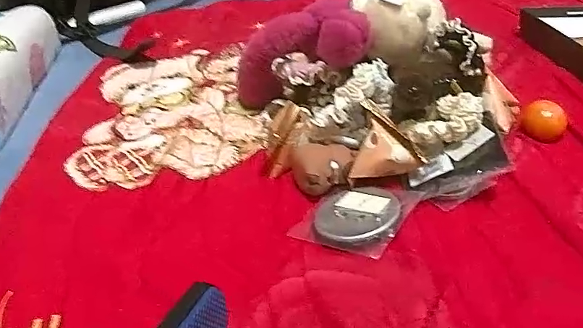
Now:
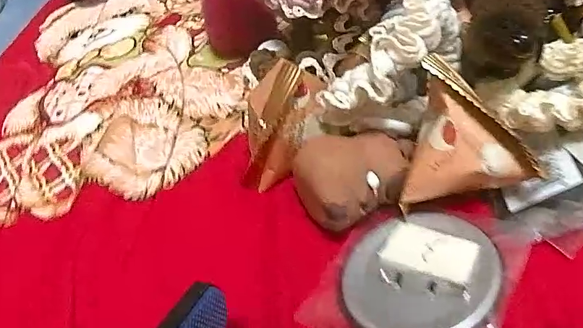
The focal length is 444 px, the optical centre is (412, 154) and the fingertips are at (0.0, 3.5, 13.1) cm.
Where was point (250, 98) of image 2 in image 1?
[267, 130]
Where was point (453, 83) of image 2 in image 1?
[377, 114]
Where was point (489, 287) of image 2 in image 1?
[392, 216]
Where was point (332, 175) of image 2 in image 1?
[312, 162]
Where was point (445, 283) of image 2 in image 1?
[369, 214]
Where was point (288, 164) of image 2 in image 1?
[289, 159]
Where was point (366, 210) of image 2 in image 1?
[330, 183]
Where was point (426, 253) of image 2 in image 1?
[361, 203]
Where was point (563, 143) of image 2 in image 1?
[445, 150]
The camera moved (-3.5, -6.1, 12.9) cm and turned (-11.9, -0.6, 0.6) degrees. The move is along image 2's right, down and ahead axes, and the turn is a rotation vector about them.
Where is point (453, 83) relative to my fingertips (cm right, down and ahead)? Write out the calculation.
Same point in image 1: (377, 114)
Lens distortion: small
With the camera's turn undone = (377, 114) rotated by (11.9, 0.6, -0.6) degrees = (379, 18)
Disparity in x = 379 - 453 = -74 px
Pixels from centre = 379 - 412 = -33 px
Depth = (focal length * move right - pixels from centre * move ahead) / disparity = (444 * (-3.5) - (-33) * 12.9) / (-74) = (-1554 - (-425.7)) / (-74) = -1128.3 / (-74) = 15.2 cm
Right of the camera = (x - centre x) * depth / focal length = (453 - 412) * 15.2 / 444 = 1.4 cm
Down from the camera = (y - centre y) * depth / focal length = (83 - 154) * 15.2 / 444 = -2.4 cm
Offset = (right, down, depth) - fingertips = (1.4, -2.4, 15.2) - (0.0, 3.5, 13.1) = (1.4, -5.9, 2.1) cm
Between the fingers? no
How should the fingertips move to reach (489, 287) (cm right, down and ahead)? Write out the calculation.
Same point in image 1: (392, 216)
Lens distortion: small
With the camera's turn undone = (392, 216) rotated by (11.9, 0.6, -0.6) degrees = (397, 124)
Disparity in y = 124 - 287 = -163 px
Pixels from centre = 124 - 154 = -30 px
Depth = (focal length * move down - pixels from centre * move ahead) / disparity = (444 * (-6.1) - (-30) * 12.9) / (-163) = (-2708.4 - (-387)) / (-163) = -2321.4 / (-163) = 14.2 cm
Right of the camera ≈ 2.6 cm
Down from the camera ≈ 4.4 cm
Offset = (right, down, depth) - fingertips = (2.6, 4.4, 14.2) - (0.0, 3.5, 13.1) = (2.6, 0.9, 1.1) cm
Between the fingers? maybe
